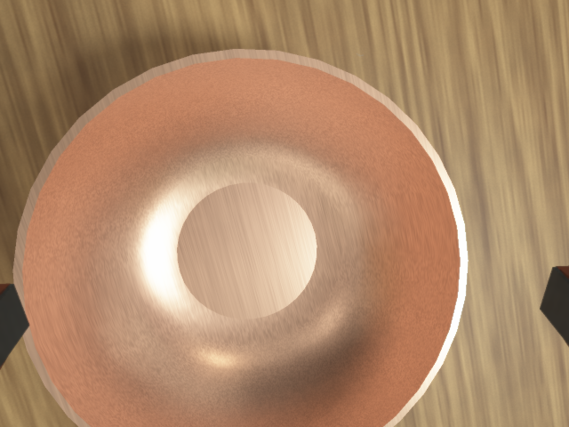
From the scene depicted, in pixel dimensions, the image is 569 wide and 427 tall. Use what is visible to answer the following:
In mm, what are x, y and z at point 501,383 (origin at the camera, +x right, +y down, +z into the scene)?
(122, 96, 251)

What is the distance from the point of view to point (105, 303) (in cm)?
19.2

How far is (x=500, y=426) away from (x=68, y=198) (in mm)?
256

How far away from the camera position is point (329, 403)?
202 millimetres

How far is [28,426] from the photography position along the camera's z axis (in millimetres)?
218

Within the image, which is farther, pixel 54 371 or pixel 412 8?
pixel 412 8

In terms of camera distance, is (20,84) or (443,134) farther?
(443,134)

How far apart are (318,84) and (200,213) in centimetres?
8.2

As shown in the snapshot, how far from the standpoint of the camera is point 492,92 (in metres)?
0.225

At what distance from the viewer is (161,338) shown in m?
0.207

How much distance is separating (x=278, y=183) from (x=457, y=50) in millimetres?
110

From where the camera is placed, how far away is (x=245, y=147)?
0.666 ft

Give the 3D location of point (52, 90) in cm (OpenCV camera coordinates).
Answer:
(-10.3, -5.4, 19.7)

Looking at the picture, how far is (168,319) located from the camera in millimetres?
211

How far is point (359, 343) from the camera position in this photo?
210mm

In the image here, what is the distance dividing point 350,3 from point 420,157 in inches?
3.46

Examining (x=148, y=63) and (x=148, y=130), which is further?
(x=148, y=63)
